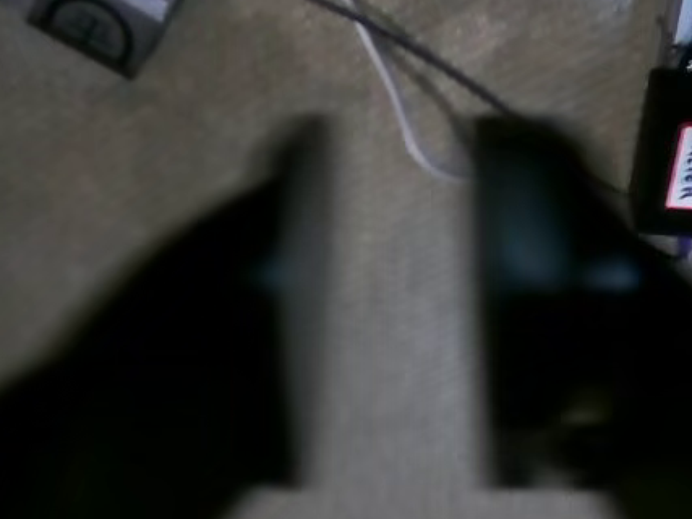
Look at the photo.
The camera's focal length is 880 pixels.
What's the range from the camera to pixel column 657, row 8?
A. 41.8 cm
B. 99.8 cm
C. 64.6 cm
C.
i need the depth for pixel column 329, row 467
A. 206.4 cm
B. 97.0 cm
B.
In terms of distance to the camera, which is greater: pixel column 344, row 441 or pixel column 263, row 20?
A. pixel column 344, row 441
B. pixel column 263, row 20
A.
